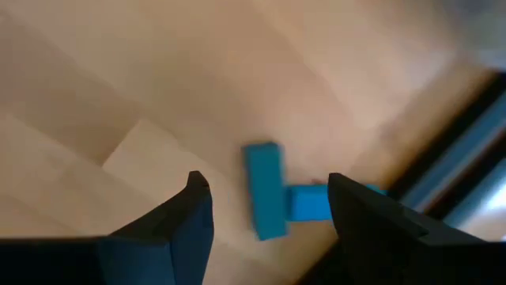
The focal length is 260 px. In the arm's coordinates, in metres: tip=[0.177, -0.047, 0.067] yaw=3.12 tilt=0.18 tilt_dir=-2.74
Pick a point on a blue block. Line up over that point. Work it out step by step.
Blue block: at (262, 154)
Going straight down, the gripper lands at: (249, 138)
Gap right in the image: about 0.008 m
Gap up in the image: about -0.009 m
Image right, in the arm's axes = (cos(yaw), sin(yaw)) = (cos(3.12), sin(3.12)) = (-1.000, 0.022)
Image up, in the arm's axes = (-sin(yaw), cos(yaw)) = (-0.022, -1.000)
Move = gap right * image right + gap up * image up = 0.008 * (-1.000, 0.022) + (-0.009) * (-0.022, -1.000) = (-0.008, 0.009) m
Goal = tip + move = (0.177, -0.047) + (-0.008, 0.009) = (0.169, -0.038) m
Distance to move = sqrt((-0.008)^2 + 0.009^2) = 0.012 m
Lined up before the move (within 0.02 m)? 0.012 < 0.02, so yes
